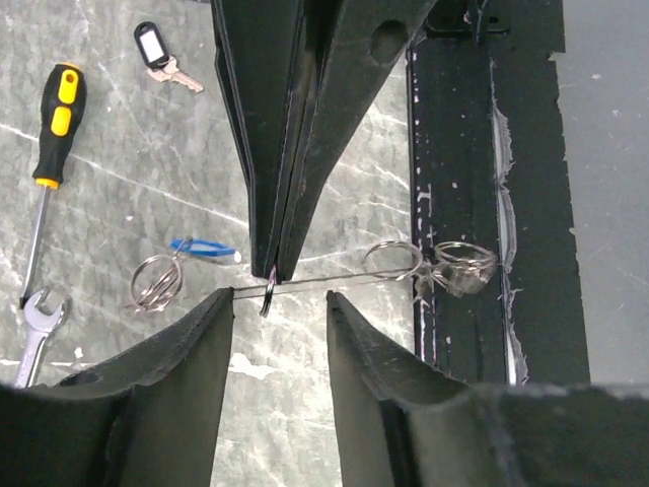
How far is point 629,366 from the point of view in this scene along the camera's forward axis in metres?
0.320

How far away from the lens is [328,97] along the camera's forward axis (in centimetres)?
10.0

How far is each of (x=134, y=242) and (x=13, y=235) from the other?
0.338ft

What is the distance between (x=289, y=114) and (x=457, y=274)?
260 millimetres

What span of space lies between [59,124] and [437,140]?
0.989 ft

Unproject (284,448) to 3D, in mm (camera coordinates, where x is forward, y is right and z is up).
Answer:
(311, -29, -148)

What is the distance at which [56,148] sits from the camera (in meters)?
0.337

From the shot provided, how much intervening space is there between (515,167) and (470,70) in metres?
0.089

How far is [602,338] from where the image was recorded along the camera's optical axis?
32.4 cm

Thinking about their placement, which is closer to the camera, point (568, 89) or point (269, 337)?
point (269, 337)

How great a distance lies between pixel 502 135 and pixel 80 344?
36.7cm

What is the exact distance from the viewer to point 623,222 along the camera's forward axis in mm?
340

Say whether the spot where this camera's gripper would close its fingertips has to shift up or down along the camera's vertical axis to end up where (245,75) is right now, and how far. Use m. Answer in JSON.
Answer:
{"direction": "up", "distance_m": 0.056}

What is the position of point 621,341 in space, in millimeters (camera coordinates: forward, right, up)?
(323, 212, -70)

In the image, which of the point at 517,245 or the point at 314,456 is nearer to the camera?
the point at 314,456

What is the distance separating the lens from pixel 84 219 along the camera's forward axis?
1.125 ft

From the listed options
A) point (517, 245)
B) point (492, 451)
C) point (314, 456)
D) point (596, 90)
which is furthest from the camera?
point (596, 90)

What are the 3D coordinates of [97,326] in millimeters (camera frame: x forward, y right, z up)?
(327, -176, -64)

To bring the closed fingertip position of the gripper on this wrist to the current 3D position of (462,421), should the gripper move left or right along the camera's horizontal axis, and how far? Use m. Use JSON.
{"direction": "right", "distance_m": 0.027}

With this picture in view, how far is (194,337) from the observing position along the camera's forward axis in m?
0.097

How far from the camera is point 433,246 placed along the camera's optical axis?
339 mm

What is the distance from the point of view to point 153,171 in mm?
351

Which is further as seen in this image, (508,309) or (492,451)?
(508,309)

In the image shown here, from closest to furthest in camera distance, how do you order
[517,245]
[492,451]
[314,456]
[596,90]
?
[492,451] < [314,456] < [517,245] < [596,90]

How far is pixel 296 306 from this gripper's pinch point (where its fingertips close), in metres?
0.185

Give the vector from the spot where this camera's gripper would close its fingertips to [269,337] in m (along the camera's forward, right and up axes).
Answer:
(0.178, -0.026, -0.052)

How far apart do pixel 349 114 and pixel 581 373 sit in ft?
0.992
